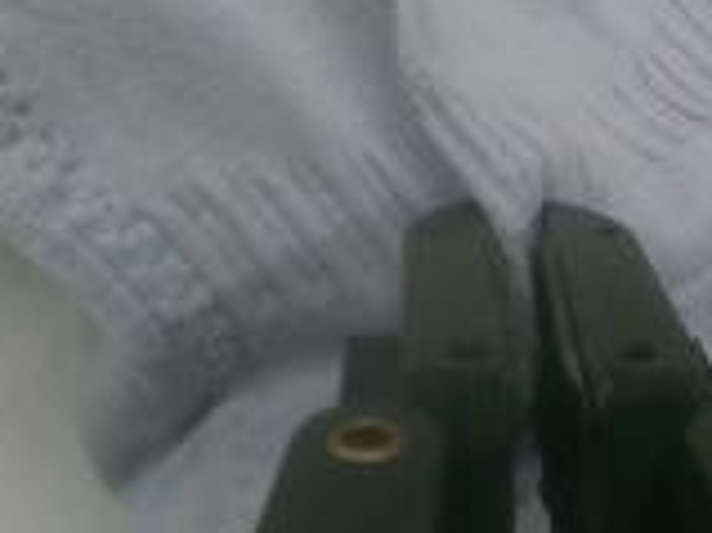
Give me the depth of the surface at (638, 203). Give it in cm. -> 12.8
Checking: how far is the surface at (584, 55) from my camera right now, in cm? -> 14.1
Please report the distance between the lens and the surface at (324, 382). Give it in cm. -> 10.5
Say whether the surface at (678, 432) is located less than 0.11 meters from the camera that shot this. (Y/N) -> Y
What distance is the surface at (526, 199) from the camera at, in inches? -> 4.5
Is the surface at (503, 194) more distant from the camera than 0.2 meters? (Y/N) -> N
